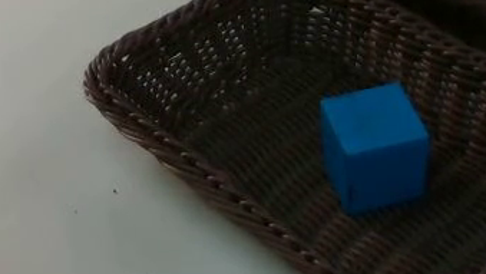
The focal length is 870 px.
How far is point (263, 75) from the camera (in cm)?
60.0
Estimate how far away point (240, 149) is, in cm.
55.2
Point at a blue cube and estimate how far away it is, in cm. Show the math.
Pixel: (373, 134)
Edge pixels: (363, 91), (389, 206)
Span in the image = sqrt((389 - 363)^2 + (206 - 91)^2) = 118 px
Actual span ≈ 6.8 cm
Depth = focal length * actual span / span in the image = 870 * 6.8 / 118 = 50.1 cm
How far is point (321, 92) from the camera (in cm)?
58.6
